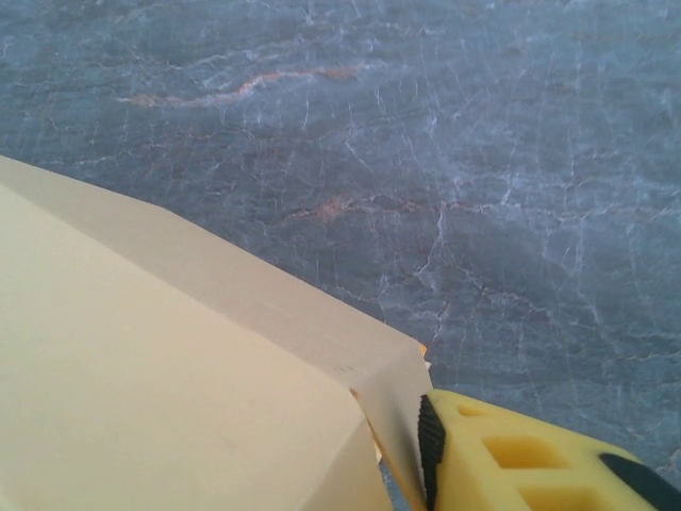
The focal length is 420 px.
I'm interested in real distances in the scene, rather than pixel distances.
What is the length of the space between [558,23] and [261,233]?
0.226 m

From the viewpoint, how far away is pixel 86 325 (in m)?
0.084

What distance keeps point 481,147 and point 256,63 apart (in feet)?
0.537

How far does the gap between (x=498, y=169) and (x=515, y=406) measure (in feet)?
0.403

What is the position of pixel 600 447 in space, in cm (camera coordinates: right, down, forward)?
(4.0, 3.1, 6.5)

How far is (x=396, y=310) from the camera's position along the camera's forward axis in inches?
8.29

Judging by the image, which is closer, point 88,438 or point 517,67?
point 88,438

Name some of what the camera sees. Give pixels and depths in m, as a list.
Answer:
- box (160, 373): 0.077 m

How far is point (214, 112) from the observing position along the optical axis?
27.6 centimetres

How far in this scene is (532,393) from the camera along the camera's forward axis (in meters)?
0.187

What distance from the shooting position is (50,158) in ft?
0.936

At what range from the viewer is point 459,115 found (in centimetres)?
24.6

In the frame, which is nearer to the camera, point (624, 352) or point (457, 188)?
point (624, 352)

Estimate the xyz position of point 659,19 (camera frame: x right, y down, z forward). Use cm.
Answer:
(18.9, -14.0, 24.9)

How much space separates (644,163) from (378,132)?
0.473 ft

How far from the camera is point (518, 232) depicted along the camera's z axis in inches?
8.46

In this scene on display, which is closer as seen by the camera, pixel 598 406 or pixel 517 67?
pixel 598 406

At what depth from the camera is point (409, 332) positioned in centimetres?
20.6
